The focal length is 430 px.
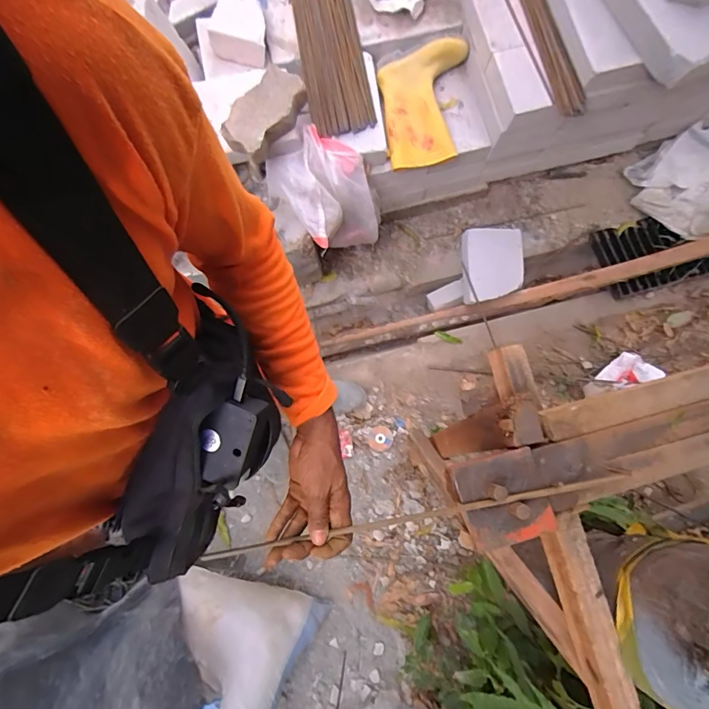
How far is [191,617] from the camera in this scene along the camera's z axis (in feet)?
3.383

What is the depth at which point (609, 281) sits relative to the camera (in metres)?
1.499

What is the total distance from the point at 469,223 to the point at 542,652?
132.9cm

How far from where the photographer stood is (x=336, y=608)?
1.289 metres

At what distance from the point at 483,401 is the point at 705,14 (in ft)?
3.974

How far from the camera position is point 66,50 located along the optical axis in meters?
0.165

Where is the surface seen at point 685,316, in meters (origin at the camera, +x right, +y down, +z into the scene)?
(1.178, -0.136, 1.523)

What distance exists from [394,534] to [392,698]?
16.80 inches

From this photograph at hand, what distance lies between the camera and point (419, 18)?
4.179ft

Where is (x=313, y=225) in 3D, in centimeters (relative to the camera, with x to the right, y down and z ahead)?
(-11.7, -36.4, 120.6)

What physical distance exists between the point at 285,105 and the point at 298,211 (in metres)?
0.270

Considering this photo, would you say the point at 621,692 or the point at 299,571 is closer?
the point at 621,692

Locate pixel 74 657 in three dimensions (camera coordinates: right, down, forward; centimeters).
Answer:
(-66.6, 71.9, 101.8)

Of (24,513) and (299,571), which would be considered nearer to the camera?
(24,513)

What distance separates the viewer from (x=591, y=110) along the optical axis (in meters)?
1.256

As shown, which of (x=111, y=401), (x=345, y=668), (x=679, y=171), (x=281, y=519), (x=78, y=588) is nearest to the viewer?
(x=111, y=401)

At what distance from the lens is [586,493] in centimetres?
50.9

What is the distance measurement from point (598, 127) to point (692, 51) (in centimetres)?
26.7

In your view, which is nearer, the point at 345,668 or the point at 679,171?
the point at 345,668

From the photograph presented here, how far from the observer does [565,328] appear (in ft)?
5.056

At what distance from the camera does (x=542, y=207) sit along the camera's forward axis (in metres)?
1.618

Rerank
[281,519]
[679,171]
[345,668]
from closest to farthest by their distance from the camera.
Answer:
[281,519] < [345,668] < [679,171]

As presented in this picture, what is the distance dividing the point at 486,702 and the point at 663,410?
610 mm
